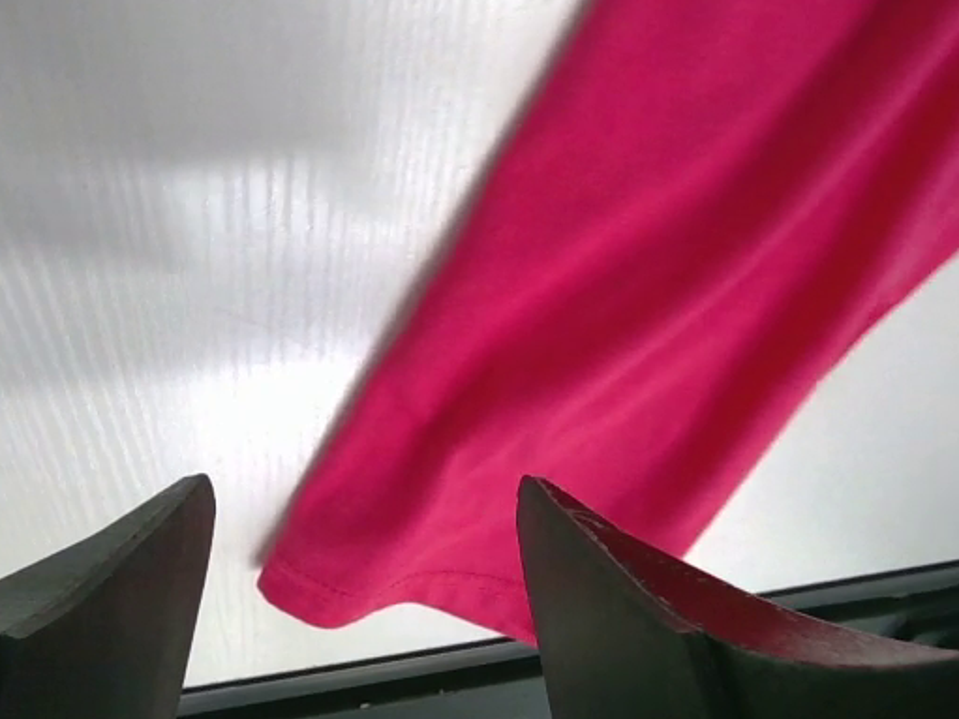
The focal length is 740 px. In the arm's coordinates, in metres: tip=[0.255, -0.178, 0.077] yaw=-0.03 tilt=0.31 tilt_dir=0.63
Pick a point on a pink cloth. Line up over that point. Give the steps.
Pink cloth: at (730, 173)
Going straight down, the gripper lands at: (308, 332)
Offset right in the image ≈ 0.101 m
Offset up in the image ≈ 0.039 m
Image right, in the arm's axes = (cos(yaw), sin(yaw)) = (cos(-0.03), sin(-0.03)) = (1.000, -0.030)
Image up, in the arm's axes = (-sin(yaw), cos(yaw)) = (0.030, 1.000)
Move = offset right × image right + offset up × image up = 0.101 × (1.000, -0.030) + 0.039 × (0.030, 1.000) = (0.102, 0.036) m
Goal = tip + move = (0.255, -0.178) + (0.102, 0.036) = (0.357, -0.142) m
Distance to move = √(0.102² + 0.036²) = 0.108 m
Lined up before moving (within 0.02 m)? 0.108 ≥ 0.02, so no
